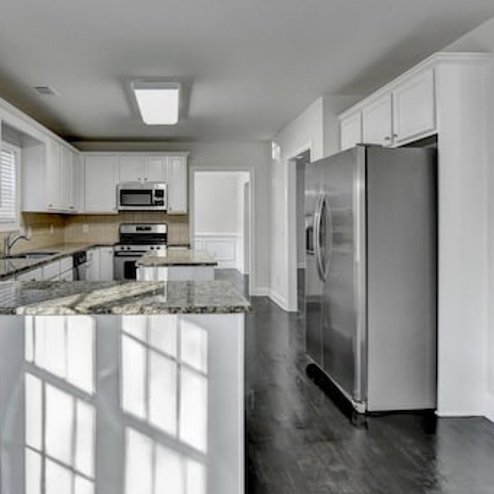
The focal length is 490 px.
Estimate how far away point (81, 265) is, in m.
5.715
